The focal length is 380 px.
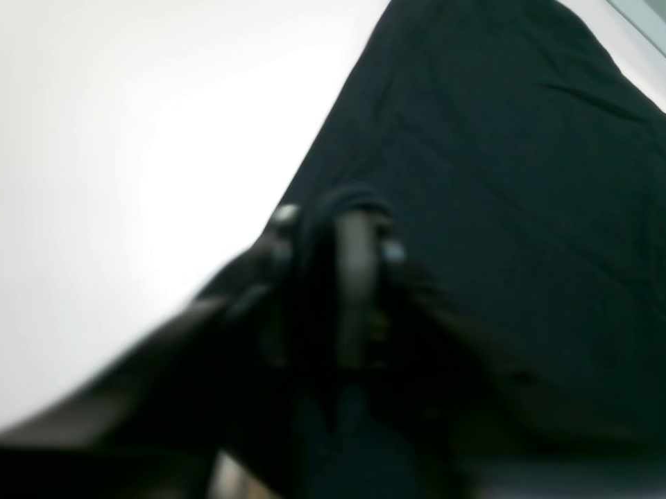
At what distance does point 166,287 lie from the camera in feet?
0.509

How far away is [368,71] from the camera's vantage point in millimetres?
235

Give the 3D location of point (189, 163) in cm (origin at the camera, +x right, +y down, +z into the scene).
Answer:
(-6.8, -4.1, 17.7)

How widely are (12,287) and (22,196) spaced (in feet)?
0.124

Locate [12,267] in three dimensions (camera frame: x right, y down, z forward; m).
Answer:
(-0.122, 0.007, 0.138)

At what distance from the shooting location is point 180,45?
0.196 meters

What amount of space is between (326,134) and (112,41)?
116 millimetres

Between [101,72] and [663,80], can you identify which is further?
[663,80]

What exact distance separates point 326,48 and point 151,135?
120 millimetres

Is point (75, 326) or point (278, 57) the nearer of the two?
point (75, 326)

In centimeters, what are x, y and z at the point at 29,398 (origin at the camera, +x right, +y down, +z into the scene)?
(-10.7, 5.2, 12.8)

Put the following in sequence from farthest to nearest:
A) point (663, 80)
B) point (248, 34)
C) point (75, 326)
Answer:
1. point (663, 80)
2. point (248, 34)
3. point (75, 326)

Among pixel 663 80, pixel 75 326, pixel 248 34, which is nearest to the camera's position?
pixel 75 326

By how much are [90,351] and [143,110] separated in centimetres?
11.1

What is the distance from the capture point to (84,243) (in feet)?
0.492

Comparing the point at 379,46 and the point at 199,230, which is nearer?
the point at 199,230

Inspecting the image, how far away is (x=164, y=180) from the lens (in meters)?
0.170

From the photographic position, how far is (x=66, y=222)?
15.0 cm

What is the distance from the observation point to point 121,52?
182 millimetres

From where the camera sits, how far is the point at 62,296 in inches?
5.56

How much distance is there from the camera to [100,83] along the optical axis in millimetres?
174

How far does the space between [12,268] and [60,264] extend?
1.5 centimetres
